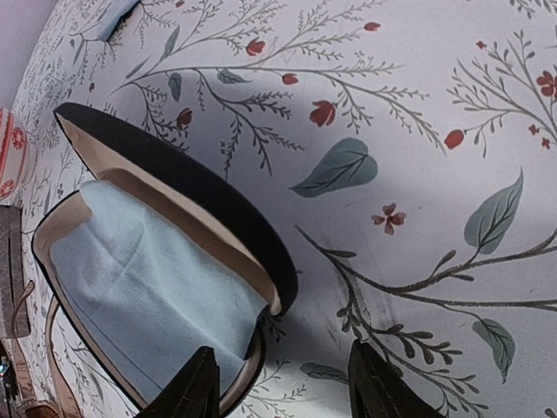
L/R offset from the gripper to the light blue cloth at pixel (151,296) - left by 5.7 centimeters
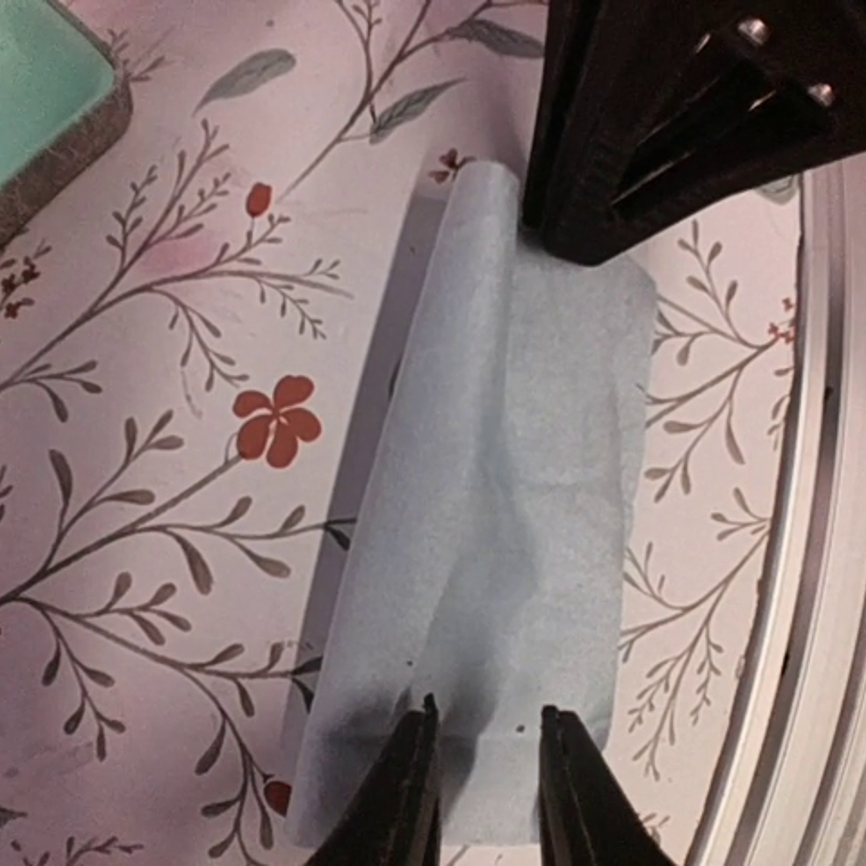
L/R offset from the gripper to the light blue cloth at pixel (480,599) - left by 0.2 centimeters
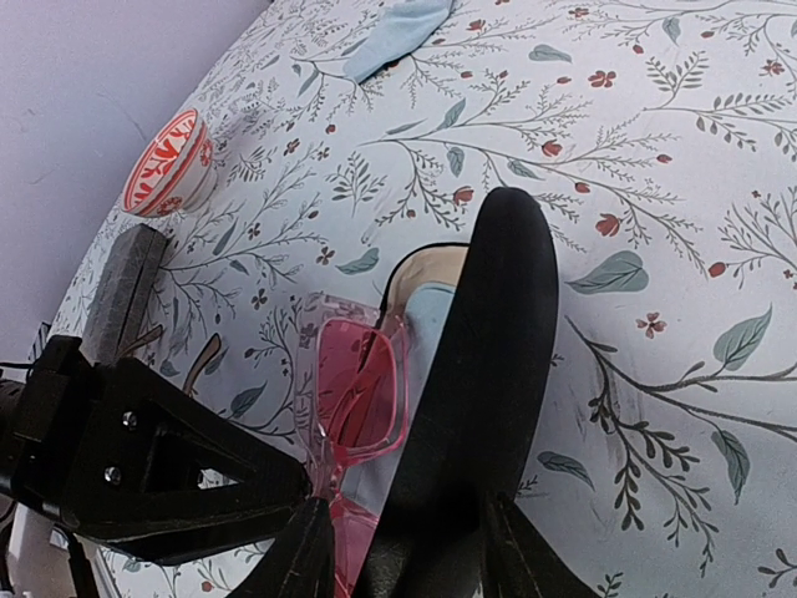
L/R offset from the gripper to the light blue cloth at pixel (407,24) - right by 0.6 centimeters
